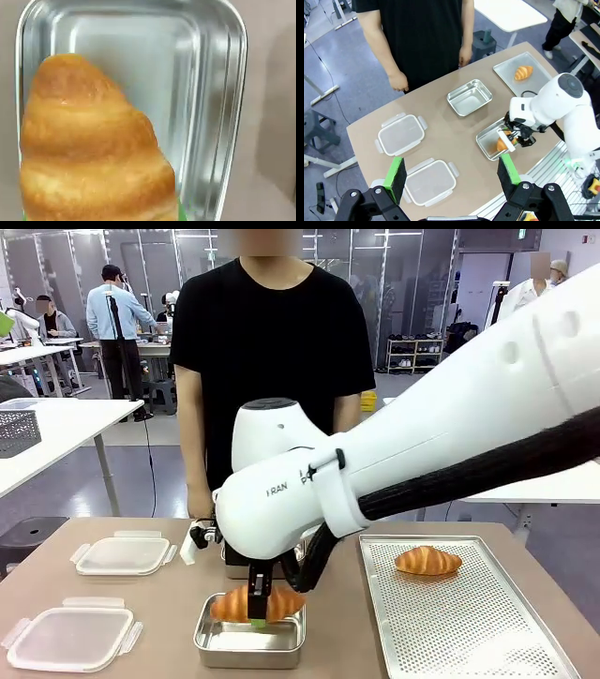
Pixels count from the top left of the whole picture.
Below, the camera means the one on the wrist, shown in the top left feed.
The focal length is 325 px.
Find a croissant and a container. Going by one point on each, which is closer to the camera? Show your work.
Croissant: pixel (96, 190), depth ≈ 9.2 cm
Container: pixel (211, 109), depth ≈ 20.8 cm
Comparison: 9.2 < 20.8
Closer: croissant
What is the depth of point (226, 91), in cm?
18.6
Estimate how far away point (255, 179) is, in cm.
25.7
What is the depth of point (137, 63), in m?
0.22
